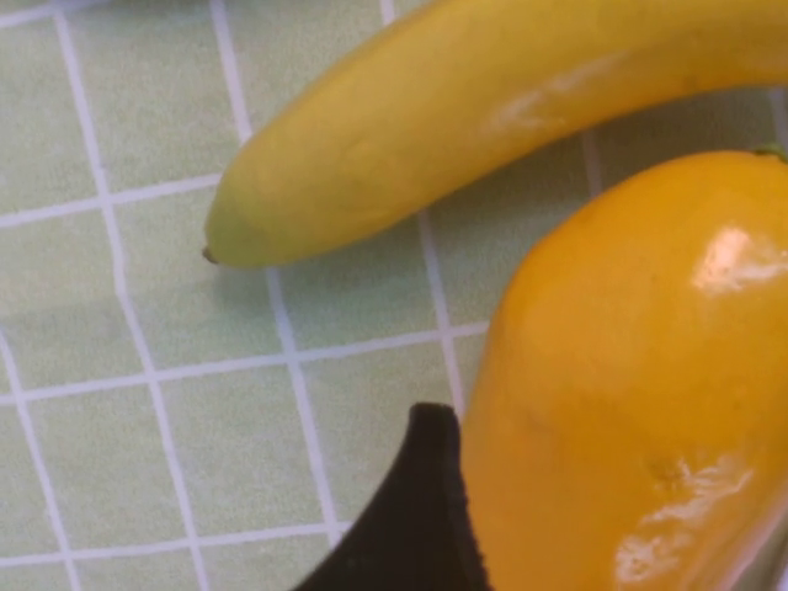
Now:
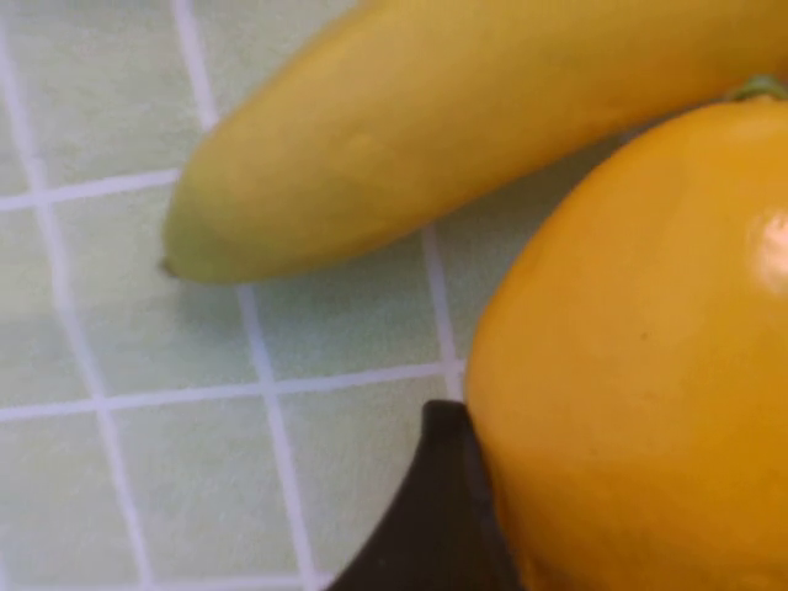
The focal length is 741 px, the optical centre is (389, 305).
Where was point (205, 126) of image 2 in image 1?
[241, 137]
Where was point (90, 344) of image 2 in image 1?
[144, 323]
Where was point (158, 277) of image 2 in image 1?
[200, 264]
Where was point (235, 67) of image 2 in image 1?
[266, 90]
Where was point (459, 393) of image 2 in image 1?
[454, 355]
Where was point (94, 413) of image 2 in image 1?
[146, 384]
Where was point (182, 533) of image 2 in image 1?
[220, 487]
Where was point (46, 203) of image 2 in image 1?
[109, 206]
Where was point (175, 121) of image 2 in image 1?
[217, 135]
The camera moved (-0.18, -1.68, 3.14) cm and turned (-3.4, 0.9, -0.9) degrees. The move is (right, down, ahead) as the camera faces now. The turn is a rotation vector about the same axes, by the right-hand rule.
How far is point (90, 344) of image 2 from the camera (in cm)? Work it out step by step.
Same point in image 1: (144, 323)
Lens distortion: small
Corrected for the turn = (144, 323) rotated by (3.4, -0.9, 0.9) degrees = (131, 275)
Parallax in y = 275 - 344 = -69 px
Pixels from centre = 275 - 305 = -30 px
Depth = (focal length * move down - pixels from centre * move ahead) / parallax = (741 * (-1.68) - (-30) * 3.14) / (-69) = (-1244.88 - (-94.2)) / (-69) = -1150.68 / (-69) = 16.7 cm
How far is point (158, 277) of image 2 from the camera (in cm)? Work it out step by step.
Same point in image 1: (200, 264)
Lens distortion: small
Corrected for the turn = (200, 264) rotated by (3.4, -0.9, 0.9) degrees = (188, 216)
Parallax in y = 216 - 277 = -61 px
Pixels from centre = 216 - 305 = -89 px
Depth = (focal length * move down - pixels from centre * move ahead) / parallax = (741 * (-1.68) - (-89) * 3.14) / (-61) = (-1244.88 - (-279.46)) / (-61) = -965.42 / (-61) = 15.8 cm
